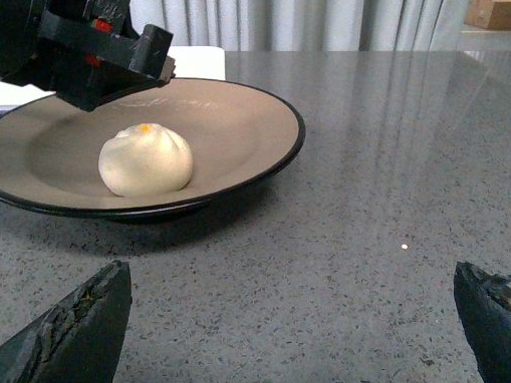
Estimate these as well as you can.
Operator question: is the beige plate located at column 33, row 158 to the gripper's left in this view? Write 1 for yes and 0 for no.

1

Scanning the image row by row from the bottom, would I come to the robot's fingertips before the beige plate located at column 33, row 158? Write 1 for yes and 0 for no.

1

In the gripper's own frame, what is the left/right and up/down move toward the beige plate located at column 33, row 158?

161 millimeters to the left; 54 millimeters down

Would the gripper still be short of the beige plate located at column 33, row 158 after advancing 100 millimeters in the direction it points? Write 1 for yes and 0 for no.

1

